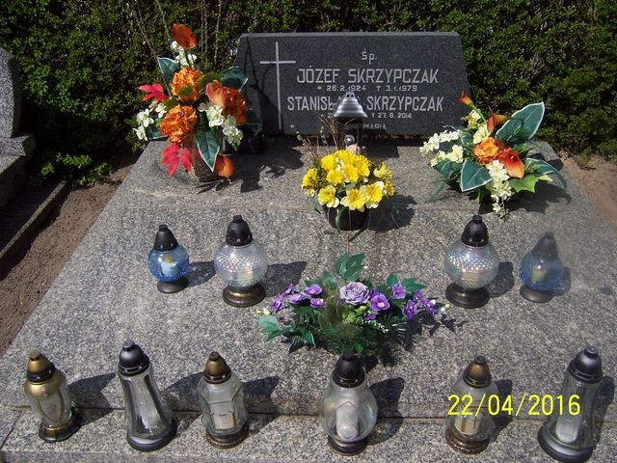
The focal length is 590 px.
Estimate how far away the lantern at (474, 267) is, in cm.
155.1
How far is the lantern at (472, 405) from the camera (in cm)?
123.1
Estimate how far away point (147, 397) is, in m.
1.204
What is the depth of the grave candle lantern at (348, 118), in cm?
219.6
